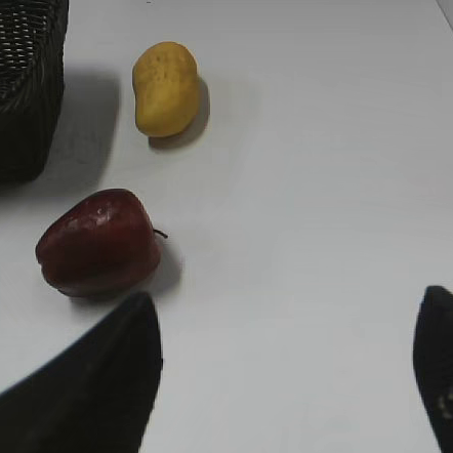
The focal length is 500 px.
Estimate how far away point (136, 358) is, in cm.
10.5
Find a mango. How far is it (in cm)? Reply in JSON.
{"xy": [166, 89], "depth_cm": 44.7}
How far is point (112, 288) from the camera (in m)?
0.353
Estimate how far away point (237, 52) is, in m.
0.557
